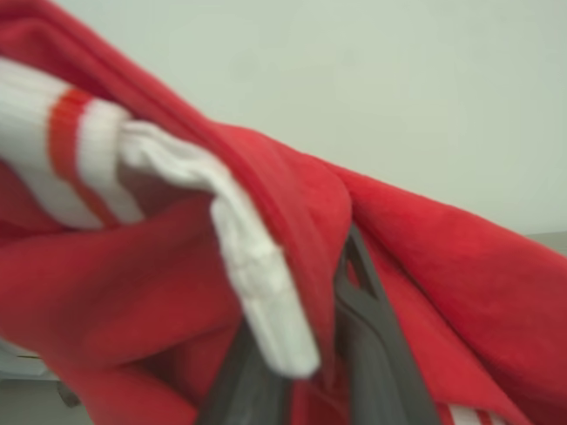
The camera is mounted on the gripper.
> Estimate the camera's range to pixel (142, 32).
56.9 centimetres
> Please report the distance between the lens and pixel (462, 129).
49.6 centimetres
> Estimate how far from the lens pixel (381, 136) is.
53.2 centimetres
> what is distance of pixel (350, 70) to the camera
51.0 centimetres
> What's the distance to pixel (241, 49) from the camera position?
53.9 centimetres
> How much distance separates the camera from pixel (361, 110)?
52.6 centimetres
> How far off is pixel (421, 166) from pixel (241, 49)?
26.8 centimetres
